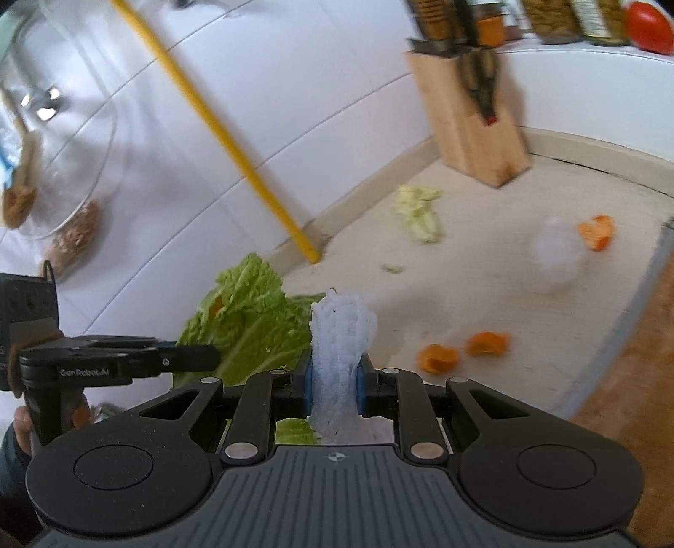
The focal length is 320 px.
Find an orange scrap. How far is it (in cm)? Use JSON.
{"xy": [436, 358], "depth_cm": 24.7}
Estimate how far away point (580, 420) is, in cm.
14.5
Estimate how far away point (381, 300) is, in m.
0.359
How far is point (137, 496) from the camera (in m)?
0.036
